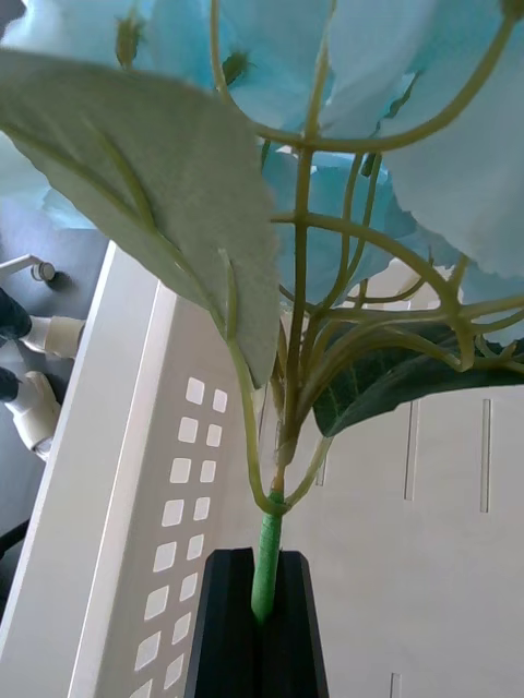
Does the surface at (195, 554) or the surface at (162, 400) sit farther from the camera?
surface at (195, 554)
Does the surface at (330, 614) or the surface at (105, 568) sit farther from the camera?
surface at (330, 614)
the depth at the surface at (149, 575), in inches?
9.4
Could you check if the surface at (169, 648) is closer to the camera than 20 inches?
yes
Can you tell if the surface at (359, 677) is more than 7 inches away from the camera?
yes
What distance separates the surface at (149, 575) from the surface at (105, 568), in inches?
1.1
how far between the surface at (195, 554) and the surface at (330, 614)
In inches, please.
3.8
